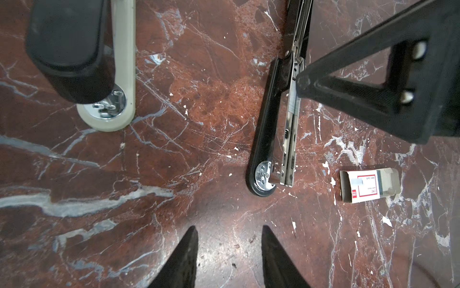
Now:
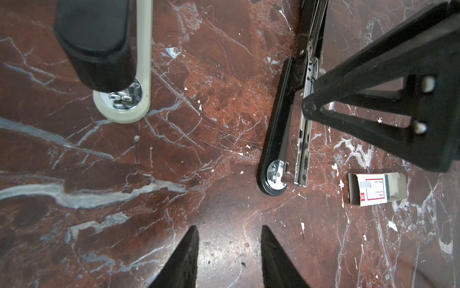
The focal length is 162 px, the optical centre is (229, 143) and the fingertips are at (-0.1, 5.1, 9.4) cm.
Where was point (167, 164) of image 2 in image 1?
[154, 170]
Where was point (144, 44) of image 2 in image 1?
[127, 52]
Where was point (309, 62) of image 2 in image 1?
[295, 63]
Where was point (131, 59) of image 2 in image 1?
[106, 71]
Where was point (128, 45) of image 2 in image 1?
[101, 57]
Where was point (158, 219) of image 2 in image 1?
[146, 224]
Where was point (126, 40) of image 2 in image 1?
[99, 53]
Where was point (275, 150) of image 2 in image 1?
[264, 151]
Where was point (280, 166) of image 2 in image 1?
[269, 167]
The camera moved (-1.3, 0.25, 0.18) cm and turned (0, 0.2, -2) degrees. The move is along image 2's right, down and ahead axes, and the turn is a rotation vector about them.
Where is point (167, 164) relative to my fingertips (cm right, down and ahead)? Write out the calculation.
In image 1: (154, 170)
Lens distortion: small
With the camera's turn undone = (154, 170) rotated by (0, -0.2, 2) degrees = (152, 167)
Disparity in x = 152 − 167 = -15 px
Pixels from centre = 152 − 229 = -77 px
Depth = (focal length × move right − pixels from centre × move ahead) / disparity = (162 × (-1.3) − (-77) × 0.18) / (-15) = (-210.6 − (-13.86)) / (-15) = -196.74 / (-15) = 13.1 cm
Right of the camera = (x − centre x) × depth / focal length = (167 − 229) × 13.1 / 162 = -5.0 cm
Down from the camera = (y − centre y) × depth / focal length = (164 − 143) × 13.1 / 162 = 1.7 cm
Offset = (right, down, depth) − fingertips = (-5.0, 1.7, 13.1) − (-0.1, 5.1, 9.4) = (-4.9, -3.4, 3.7) cm
Between the fingers? no
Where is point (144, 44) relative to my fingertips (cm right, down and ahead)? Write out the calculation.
In image 1: (127, 52)
Lens distortion: small
With the camera's turn undone = (127, 52) rotated by (0, -0.2, 2) degrees = (129, 48)
Disparity in x = 129 − 144 = -15 px
Pixels from centre = 129 − 229 = -100 px
Depth = (focal length × move right − pixels from centre × move ahead) / disparity = (162 × (-1.3) − (-100) × 0.18) / (-15) = (-210.6 − (-18)) / (-15) = -192.6 / (-15) = 12.8 cm
Right of the camera ≈ -6.7 cm
Down from the camera ≈ -7.3 cm
Offset = (right, down, depth) − fingertips = (-6.7, -7.3, 12.8) − (-0.1, 5.1, 9.4) = (-6.6, -12.4, 3.4) cm
Between the fingers? no
